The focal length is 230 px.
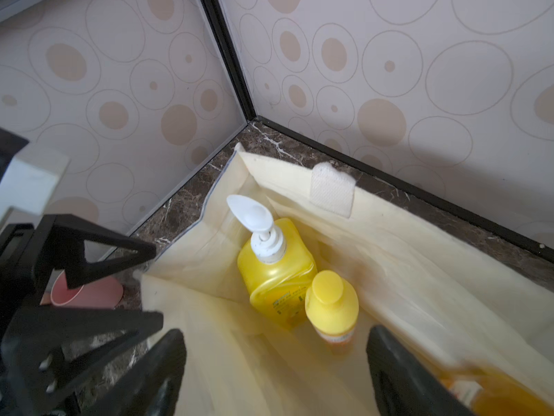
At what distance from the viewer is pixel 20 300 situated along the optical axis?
0.150m

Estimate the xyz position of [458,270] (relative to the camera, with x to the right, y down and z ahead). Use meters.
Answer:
(0.123, 0.040, 0.159)

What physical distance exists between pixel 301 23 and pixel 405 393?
54.3 centimetres

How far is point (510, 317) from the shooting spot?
14.5 cm

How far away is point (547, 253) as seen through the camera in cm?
39.5

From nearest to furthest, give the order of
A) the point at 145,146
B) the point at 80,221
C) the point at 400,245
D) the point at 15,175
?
the point at 15,175
the point at 400,245
the point at 80,221
the point at 145,146

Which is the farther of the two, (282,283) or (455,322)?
(282,283)

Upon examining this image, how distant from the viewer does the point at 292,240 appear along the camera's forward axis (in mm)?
256

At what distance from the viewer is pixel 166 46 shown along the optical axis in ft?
1.771

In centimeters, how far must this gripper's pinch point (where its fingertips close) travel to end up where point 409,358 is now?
4.8

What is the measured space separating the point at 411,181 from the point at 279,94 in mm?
397

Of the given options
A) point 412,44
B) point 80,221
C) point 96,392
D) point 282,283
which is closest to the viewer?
point 80,221

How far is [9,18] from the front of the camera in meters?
0.365

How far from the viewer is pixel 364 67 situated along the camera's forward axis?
425 millimetres

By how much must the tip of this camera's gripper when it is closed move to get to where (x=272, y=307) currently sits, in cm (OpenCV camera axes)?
(-0.6, 6.6, 19.7)

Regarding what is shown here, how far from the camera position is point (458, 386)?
0.744 ft

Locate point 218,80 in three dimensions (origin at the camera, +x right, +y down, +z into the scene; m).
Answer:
(-0.169, -0.345, 0.671)

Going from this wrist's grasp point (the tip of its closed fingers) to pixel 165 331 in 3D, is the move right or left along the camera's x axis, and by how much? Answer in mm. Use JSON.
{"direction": "left", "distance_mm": 93}

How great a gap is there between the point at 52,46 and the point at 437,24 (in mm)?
628

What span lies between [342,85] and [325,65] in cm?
5.1

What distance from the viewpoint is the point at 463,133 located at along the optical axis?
387mm

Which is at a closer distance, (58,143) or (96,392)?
(96,392)

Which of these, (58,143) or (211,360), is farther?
(58,143)

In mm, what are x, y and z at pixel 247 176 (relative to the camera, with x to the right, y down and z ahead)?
(-29, -29, 231)

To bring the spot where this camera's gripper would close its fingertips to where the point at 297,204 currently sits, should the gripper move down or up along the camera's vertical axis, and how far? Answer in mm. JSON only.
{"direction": "up", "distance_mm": 53}

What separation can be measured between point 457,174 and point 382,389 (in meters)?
0.486

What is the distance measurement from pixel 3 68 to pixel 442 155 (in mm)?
779
